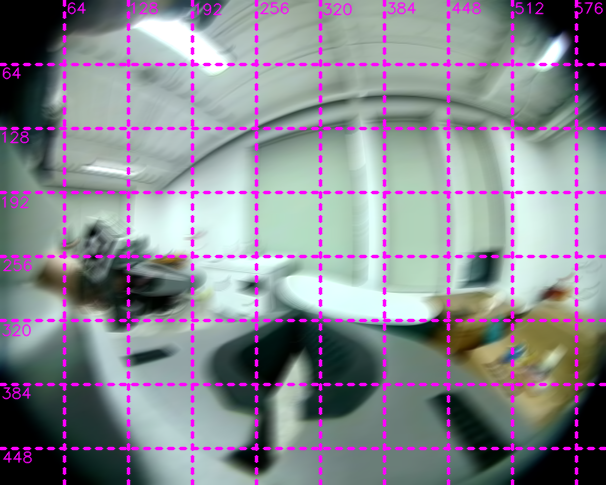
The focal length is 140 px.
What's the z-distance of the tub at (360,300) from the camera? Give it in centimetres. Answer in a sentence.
That's 130 cm.

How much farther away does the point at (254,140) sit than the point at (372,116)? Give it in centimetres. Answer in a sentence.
The point at (254,140) sits 54 cm further back.

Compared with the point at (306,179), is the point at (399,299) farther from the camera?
nope

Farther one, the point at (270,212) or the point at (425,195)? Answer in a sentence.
That's the point at (270,212).

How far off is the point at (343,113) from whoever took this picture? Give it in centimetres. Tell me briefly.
Close to 139 cm.

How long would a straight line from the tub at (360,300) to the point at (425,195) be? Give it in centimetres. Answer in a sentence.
My estimate is 135 cm.

